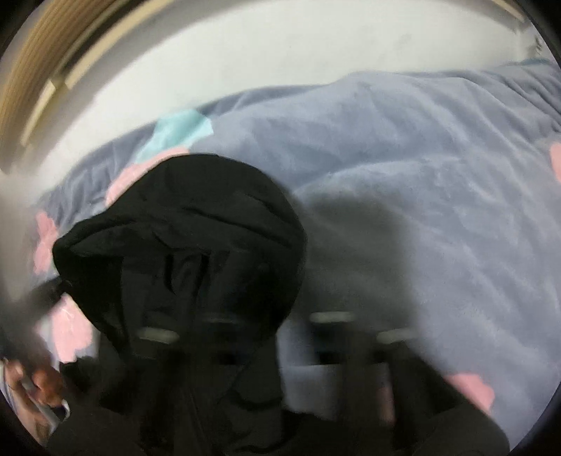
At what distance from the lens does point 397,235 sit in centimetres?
16.6

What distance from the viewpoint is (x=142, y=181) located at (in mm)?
151

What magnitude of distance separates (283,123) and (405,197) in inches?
5.67

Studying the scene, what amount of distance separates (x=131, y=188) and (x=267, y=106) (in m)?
0.17

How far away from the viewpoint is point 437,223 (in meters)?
0.16

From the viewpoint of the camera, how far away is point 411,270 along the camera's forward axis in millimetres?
152

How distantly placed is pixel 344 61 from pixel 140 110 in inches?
15.57

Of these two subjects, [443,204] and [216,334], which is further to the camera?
[443,204]

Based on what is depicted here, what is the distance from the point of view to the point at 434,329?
12.9cm

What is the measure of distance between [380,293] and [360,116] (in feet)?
0.58

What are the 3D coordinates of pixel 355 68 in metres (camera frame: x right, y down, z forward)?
(0.137, -0.271, 0.286)

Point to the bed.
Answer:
(421, 175)

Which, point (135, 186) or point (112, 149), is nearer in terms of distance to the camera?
point (135, 186)

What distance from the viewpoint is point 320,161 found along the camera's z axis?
0.670 feet

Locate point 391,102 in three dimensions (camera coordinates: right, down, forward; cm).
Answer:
(13.0, -13.7, 19.1)

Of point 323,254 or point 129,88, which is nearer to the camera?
point 323,254

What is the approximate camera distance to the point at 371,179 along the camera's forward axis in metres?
0.19

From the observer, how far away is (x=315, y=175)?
207 millimetres
